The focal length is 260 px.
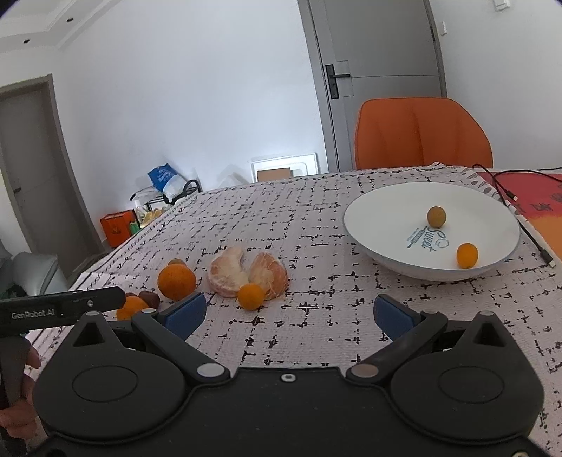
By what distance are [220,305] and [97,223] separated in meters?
2.806

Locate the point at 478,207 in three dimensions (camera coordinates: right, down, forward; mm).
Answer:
(240, -31, 269)

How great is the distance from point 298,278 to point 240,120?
1.697m

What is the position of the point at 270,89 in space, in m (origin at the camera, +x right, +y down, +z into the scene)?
(-0.124, -0.951, 1.562)

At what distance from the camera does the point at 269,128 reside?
5.571 feet

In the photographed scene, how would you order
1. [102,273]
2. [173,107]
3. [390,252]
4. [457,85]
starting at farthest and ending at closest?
[173,107], [457,85], [102,273], [390,252]

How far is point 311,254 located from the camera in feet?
0.991

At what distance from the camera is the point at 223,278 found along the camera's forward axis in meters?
0.266

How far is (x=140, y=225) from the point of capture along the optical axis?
6.682 feet

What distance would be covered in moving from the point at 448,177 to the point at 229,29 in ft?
5.761

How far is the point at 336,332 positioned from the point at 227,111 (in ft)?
5.966

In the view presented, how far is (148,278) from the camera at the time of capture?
31.5 cm

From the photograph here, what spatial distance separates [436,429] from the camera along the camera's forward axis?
1.30 inches

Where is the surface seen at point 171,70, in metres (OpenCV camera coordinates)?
(-0.889, -1.223, 1.570)

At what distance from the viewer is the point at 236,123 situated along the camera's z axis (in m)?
1.716

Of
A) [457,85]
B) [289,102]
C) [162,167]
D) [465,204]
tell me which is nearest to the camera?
[465,204]

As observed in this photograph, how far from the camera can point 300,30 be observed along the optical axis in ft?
4.341

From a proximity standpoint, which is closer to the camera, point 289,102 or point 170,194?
point 289,102

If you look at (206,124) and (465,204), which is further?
(206,124)

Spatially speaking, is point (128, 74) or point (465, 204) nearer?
point (465, 204)

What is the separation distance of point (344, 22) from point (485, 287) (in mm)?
1749

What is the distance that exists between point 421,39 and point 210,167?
1.795 m

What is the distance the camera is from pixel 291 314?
225 mm
